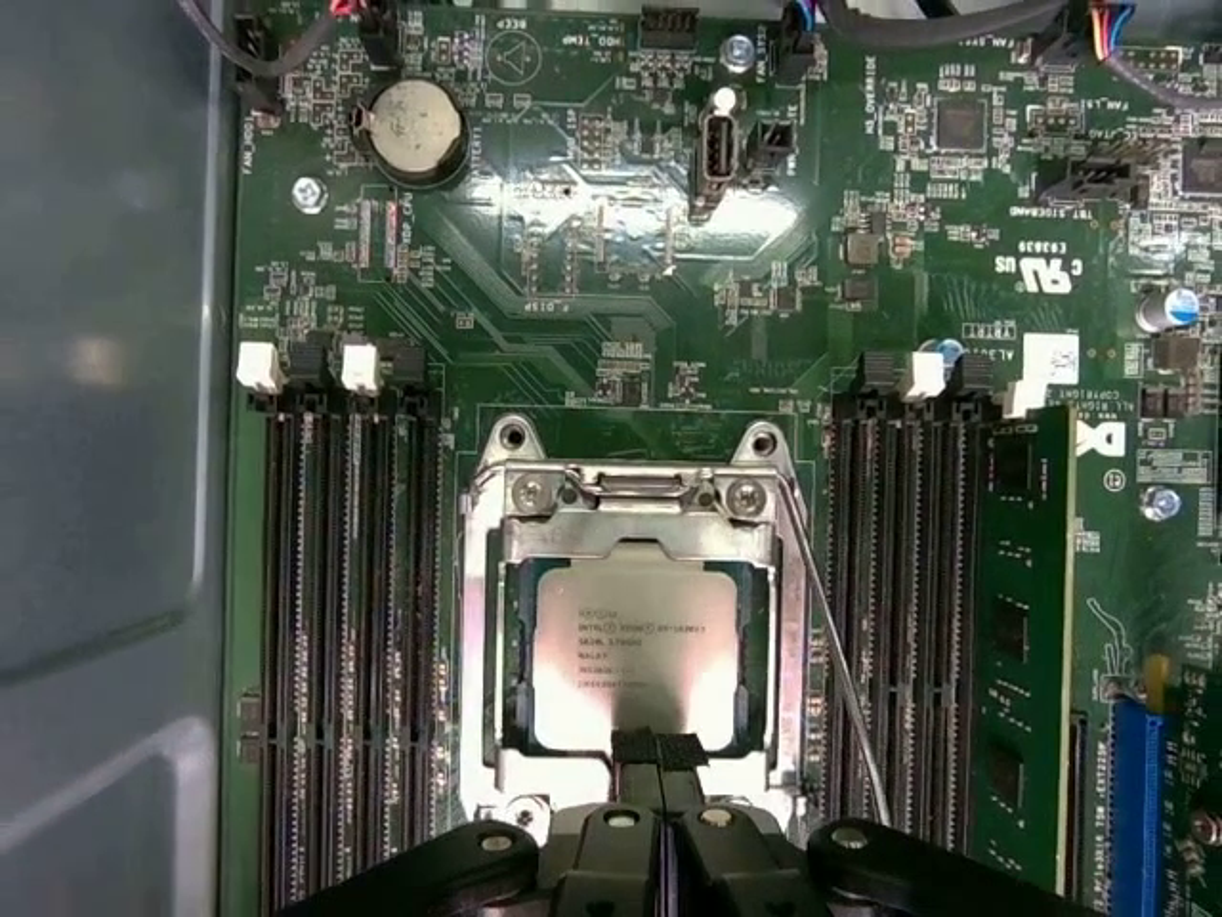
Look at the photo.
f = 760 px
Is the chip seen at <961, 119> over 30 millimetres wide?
nope

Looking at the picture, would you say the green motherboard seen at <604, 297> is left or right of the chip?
left

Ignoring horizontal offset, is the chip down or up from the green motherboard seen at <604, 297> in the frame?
up

